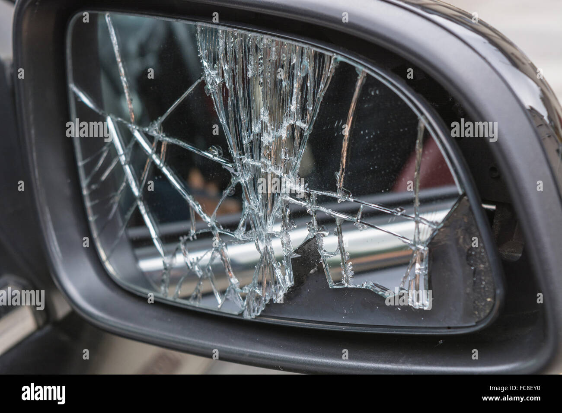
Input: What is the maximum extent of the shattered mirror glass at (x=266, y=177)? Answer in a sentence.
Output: Lengthwise, the shattered mirror glass at (x=266, y=177) comes in at around 17.5 cm.
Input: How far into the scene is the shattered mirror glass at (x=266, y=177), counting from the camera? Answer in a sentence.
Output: The photo places the shattered mirror glass at (x=266, y=177) at a depth of 25.6 cm.
